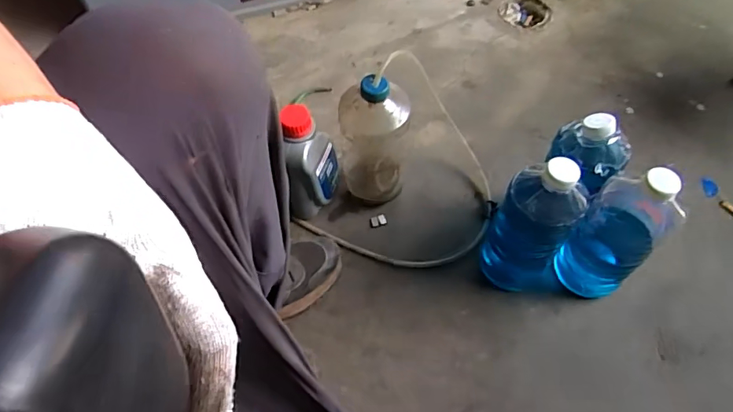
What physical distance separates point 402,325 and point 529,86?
574 mm

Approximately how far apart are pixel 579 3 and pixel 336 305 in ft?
2.940

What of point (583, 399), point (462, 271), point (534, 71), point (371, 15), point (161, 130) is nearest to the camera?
point (161, 130)

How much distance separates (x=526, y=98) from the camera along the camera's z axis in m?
0.989

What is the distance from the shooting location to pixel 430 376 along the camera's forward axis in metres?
0.682

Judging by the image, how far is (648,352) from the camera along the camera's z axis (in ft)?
2.359

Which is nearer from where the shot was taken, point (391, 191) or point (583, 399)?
point (583, 399)

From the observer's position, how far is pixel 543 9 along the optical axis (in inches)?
43.81

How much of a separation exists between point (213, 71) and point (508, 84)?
837 millimetres

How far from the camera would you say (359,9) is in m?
1.150

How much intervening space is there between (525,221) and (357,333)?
0.999ft

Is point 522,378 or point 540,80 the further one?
point 540,80

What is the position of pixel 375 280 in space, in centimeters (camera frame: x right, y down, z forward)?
(1.5, 12.1, 79.1)

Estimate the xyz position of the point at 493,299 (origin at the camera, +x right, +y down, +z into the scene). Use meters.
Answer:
(0.199, 0.147, 0.764)

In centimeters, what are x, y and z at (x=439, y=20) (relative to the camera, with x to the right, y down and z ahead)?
(16.5, -42.0, 110.3)

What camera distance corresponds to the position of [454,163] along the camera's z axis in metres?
0.886

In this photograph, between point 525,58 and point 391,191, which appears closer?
point 391,191

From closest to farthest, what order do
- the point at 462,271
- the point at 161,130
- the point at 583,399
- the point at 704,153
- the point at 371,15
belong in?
1. the point at 161,130
2. the point at 583,399
3. the point at 462,271
4. the point at 704,153
5. the point at 371,15

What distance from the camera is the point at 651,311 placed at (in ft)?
2.442

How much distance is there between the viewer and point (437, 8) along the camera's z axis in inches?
44.17

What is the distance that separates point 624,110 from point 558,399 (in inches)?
23.44

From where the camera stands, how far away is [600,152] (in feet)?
2.104

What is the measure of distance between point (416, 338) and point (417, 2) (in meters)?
0.798
